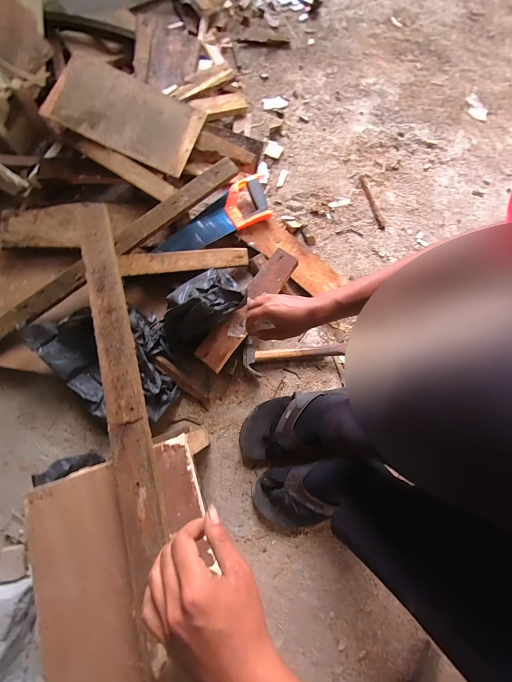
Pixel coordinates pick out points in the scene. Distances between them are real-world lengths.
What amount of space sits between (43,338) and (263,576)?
64.3 cm

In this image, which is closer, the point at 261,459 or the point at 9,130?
the point at 261,459

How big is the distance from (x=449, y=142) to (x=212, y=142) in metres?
0.702

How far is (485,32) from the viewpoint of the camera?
931mm

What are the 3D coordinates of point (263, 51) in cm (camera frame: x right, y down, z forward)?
(2.4, -93.9, 90.9)

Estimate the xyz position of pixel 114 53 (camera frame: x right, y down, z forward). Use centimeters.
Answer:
(-41.0, -83.1, 80.9)

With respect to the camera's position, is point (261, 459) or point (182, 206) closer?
point (261, 459)

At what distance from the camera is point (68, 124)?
0.662 meters

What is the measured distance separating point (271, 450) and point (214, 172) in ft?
2.106

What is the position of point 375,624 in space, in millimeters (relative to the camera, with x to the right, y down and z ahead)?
(218, 520, 513)

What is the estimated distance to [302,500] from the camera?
0.514 meters

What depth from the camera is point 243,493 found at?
0.571 meters

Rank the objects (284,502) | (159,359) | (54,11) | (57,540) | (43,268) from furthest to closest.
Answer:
1. (54,11)
2. (43,268)
3. (159,359)
4. (284,502)
5. (57,540)

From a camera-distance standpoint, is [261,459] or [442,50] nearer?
[261,459]

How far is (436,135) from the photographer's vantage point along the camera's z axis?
0.844 m

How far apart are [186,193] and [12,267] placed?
0.469 meters

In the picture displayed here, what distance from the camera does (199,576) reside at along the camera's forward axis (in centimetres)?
22.7

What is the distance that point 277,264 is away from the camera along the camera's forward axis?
0.633m

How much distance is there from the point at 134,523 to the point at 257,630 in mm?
206

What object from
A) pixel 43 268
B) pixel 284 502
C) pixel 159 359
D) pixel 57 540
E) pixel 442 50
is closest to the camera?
pixel 57 540

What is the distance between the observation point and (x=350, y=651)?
1.637 feet

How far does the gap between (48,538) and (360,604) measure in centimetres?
54.1

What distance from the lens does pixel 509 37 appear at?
36.37 inches
